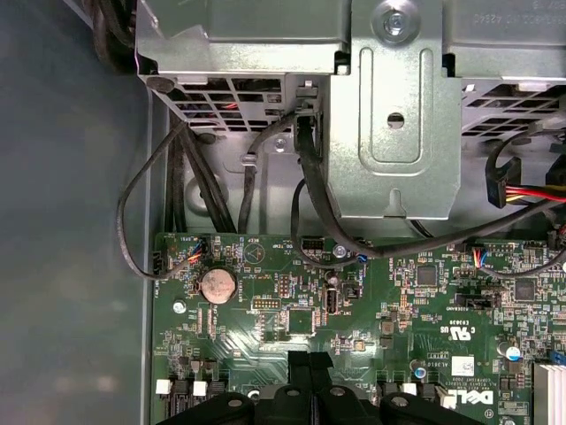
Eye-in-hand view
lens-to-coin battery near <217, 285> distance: 20.2 cm
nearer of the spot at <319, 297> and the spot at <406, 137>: The spot at <406, 137>
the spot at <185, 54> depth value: 13.1 cm
